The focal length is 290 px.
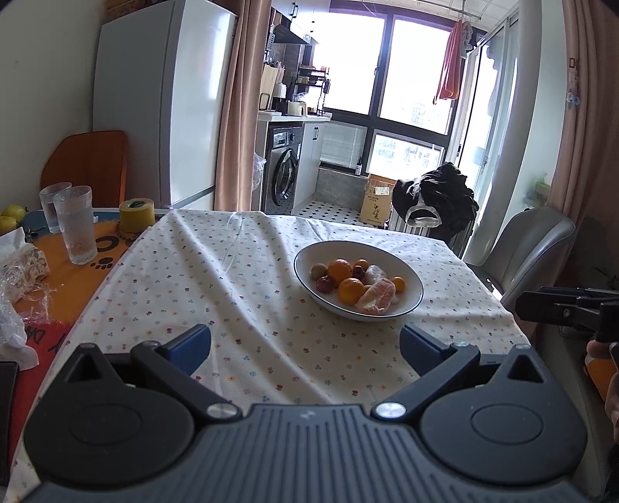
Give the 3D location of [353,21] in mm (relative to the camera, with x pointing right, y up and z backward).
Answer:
(490, 2446, -2188)

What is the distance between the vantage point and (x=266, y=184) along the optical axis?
183.6 cm

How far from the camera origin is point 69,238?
364 mm

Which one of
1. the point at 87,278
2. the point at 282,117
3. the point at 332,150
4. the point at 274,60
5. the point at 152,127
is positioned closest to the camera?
the point at 87,278

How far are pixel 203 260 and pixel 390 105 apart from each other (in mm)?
2760

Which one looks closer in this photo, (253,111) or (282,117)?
(253,111)

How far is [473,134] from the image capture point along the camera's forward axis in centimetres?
179.2

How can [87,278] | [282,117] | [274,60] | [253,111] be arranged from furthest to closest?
[274,60], [282,117], [253,111], [87,278]

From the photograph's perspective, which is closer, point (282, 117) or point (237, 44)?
point (237, 44)

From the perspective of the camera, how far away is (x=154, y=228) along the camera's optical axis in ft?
1.686

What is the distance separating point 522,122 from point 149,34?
1.668m

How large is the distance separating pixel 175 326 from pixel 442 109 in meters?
2.930

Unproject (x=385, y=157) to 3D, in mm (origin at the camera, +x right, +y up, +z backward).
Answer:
(840, 1054, -2815)

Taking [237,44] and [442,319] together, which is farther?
[237,44]

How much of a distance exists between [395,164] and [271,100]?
1.600m

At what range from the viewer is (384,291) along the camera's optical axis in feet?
1.324

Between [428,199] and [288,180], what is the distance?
3.836 ft

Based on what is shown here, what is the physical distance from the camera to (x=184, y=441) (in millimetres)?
46

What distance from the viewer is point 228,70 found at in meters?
1.065

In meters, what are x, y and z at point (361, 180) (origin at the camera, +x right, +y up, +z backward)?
(0.566, 0.788, -2.804)

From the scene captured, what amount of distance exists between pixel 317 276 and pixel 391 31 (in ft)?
9.646

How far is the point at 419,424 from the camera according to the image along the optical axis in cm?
5.3

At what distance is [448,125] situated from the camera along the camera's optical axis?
92.41 inches
